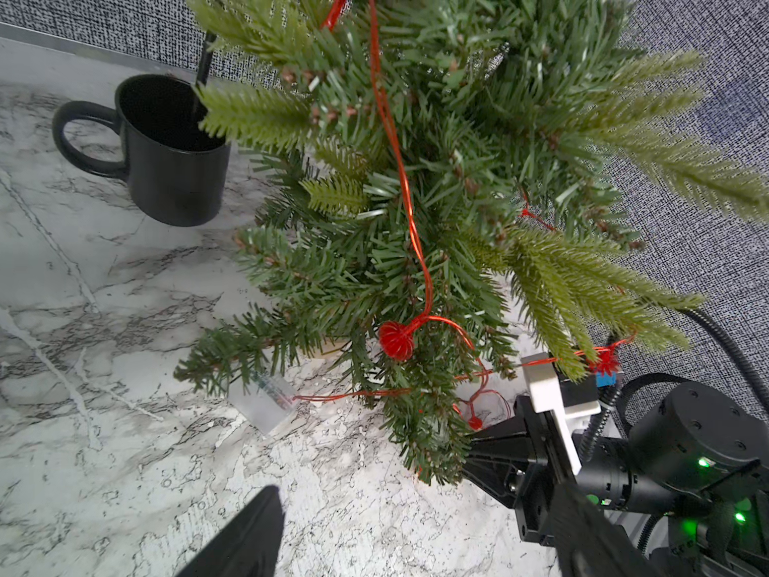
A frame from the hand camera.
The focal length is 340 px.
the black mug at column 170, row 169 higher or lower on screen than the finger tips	higher
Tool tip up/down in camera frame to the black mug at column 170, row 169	up
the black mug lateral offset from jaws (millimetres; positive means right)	-199
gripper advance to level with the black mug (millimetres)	236
